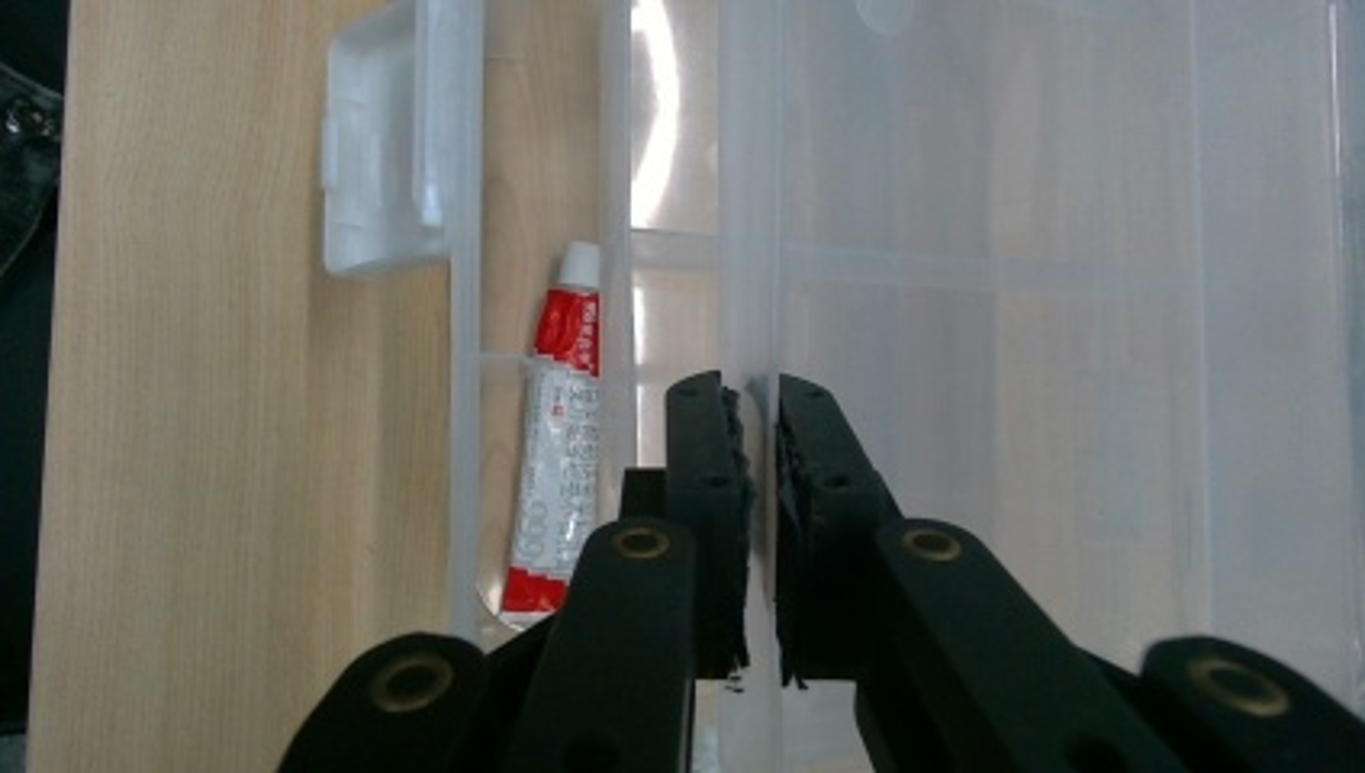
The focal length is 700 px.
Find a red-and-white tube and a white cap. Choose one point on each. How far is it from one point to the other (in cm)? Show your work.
Red-and-white tube: pixel (555, 504), depth ≈ 24.1 cm
White cap: pixel (581, 265), depth ≈ 24.8 cm
Offset across the image ≈ 8.4 cm
Depth offset = 24.8 - 24.1 = 0.7 cm
Distance = √(offset across the image² + depth offset²) = √(8.4² + 0.7²) = 8.4 cm
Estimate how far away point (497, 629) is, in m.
0.24
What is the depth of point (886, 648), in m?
0.07
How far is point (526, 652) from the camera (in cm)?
6.6
